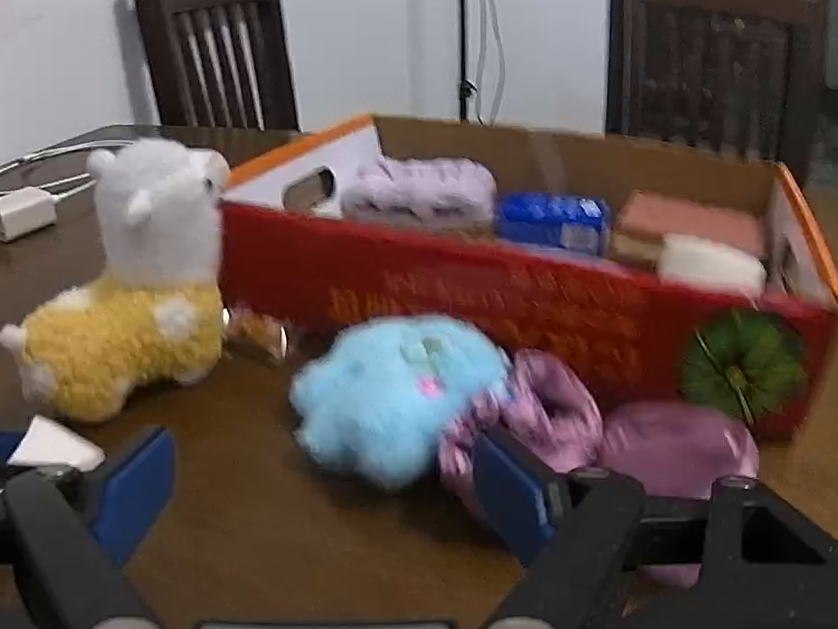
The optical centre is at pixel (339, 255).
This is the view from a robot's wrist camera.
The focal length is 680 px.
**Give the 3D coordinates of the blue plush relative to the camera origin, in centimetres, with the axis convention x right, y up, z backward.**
[1.8, -4.6, -24.8]

